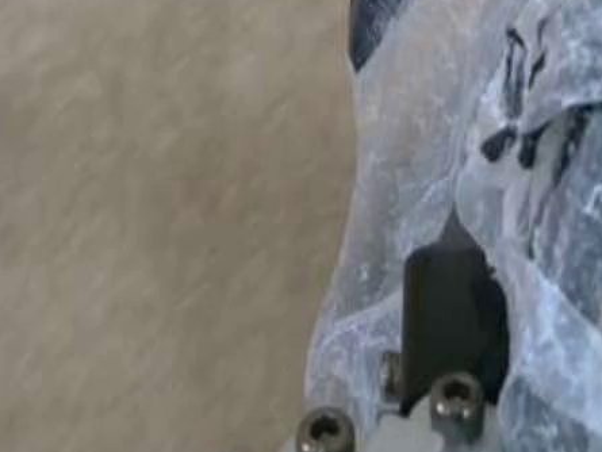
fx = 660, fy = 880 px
Could you estimate how far the point at (x=49, y=284) is from the camera (inches)?
The camera is 20.9 inches from the point at (x=49, y=284).
How much distance separates the camera from the point at (x=263, y=321) (inches)?
It's about 19.3 inches away.
What's the range from the camera to the point at (x=81, y=180) (inches)?
Roughly 21.6 inches from the viewpoint.
what depth is the point at (x=133, y=161) at
Answer in inches.
I'd estimate 21.4 inches.
Along the viewing direction, how far away is the point at (x=168, y=394) (inches)?
Looks like 19.4 inches.
